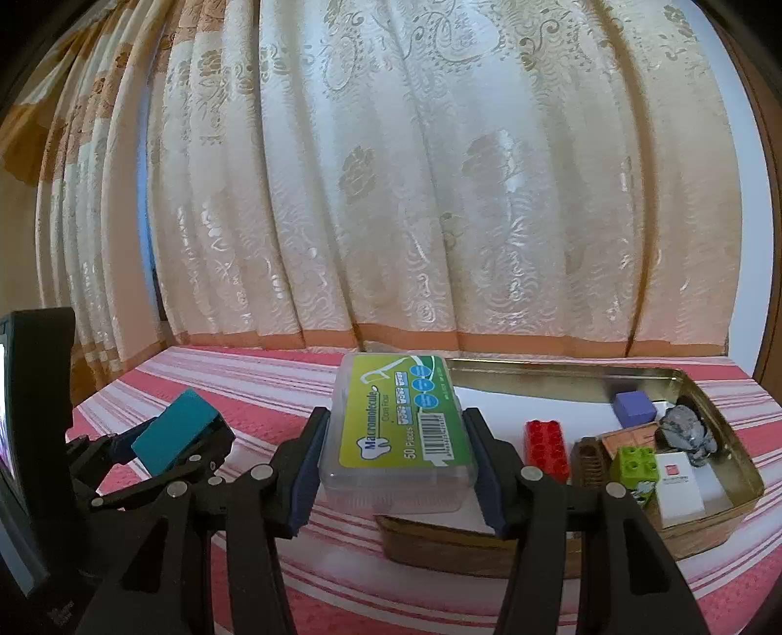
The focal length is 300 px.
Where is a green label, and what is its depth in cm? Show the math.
Location: (403, 417)
Edge pixels: (346, 410), (460, 412)
Size in pixels = √((460 - 346)² + (412 - 410)²) = 114 px
True size ≈ 4.3 cm
Depth = focal length × true size / size in pixels = 300 × 4.3 / 114 = 11.3 cm
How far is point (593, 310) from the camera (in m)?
0.36
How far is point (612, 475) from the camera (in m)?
0.15
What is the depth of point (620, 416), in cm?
23.0
